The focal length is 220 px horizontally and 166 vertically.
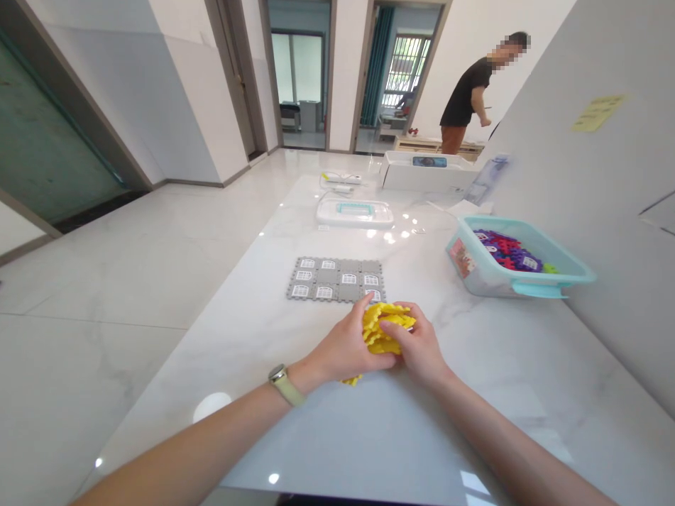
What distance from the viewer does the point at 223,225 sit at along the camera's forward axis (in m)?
1.76

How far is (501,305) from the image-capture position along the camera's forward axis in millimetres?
440

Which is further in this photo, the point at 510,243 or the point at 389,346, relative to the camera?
the point at 510,243

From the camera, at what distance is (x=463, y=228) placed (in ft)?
1.58

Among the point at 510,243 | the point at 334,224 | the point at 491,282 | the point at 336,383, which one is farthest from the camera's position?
the point at 334,224

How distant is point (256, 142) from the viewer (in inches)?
128.16

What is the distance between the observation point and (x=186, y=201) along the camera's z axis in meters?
2.01

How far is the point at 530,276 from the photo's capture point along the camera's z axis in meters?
0.37

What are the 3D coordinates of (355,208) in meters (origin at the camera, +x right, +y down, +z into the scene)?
(0.058, -0.192, 0.722)

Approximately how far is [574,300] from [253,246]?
0.72m

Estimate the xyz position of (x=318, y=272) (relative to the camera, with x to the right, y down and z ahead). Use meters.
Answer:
(-0.040, 0.056, 0.483)

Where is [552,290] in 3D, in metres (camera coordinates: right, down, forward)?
(0.383, 0.088, 0.385)

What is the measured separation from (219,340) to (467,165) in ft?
3.92

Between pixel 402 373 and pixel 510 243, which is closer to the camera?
pixel 402 373

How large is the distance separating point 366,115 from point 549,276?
656.0cm

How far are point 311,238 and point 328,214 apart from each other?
0.15m

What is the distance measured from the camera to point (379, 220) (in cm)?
67.8

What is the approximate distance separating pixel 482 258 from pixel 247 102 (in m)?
3.71

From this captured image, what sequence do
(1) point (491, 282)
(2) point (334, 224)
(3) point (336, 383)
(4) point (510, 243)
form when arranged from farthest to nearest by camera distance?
(2) point (334, 224) > (4) point (510, 243) > (1) point (491, 282) > (3) point (336, 383)

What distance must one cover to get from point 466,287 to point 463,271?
0.05 metres

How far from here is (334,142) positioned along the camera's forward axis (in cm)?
372.8

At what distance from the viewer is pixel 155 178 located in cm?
233.5

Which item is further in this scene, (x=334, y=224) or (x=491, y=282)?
(x=334, y=224)
